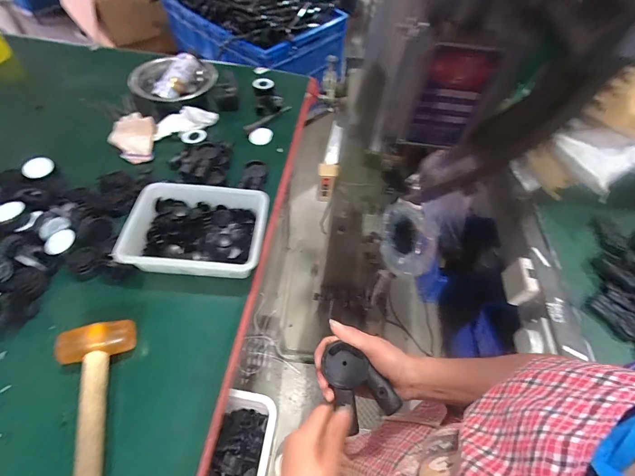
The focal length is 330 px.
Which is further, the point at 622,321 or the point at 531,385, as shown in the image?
the point at 622,321

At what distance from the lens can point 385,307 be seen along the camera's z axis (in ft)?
4.666

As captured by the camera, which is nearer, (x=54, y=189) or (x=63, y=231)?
(x=63, y=231)

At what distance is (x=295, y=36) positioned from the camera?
1922mm

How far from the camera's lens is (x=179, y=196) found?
0.626 metres

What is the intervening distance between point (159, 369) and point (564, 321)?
30.44 inches

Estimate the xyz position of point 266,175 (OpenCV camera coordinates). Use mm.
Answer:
(-110, -135, 705)

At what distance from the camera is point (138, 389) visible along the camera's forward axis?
47.5cm

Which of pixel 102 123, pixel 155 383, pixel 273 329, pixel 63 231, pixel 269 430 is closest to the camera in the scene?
pixel 155 383

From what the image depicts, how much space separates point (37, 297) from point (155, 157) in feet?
1.141

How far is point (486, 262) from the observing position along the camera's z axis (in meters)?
1.481

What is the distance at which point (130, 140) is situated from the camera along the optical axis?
71.9cm

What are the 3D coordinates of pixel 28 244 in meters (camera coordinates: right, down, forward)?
(-0.490, 0.010, 0.553)

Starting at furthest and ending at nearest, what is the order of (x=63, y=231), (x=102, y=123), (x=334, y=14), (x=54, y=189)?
(x=334, y=14) → (x=102, y=123) → (x=54, y=189) → (x=63, y=231)

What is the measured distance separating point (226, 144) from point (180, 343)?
43.3 centimetres

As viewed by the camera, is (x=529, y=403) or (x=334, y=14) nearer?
(x=529, y=403)

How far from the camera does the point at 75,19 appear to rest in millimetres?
1975

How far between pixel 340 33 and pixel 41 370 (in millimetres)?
2376

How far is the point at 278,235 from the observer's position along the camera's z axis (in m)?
1.460

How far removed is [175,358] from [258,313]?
3.051ft

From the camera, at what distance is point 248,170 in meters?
0.720

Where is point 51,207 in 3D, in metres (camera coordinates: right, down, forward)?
(-0.481, -0.055, 0.589)

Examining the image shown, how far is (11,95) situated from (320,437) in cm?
103.7
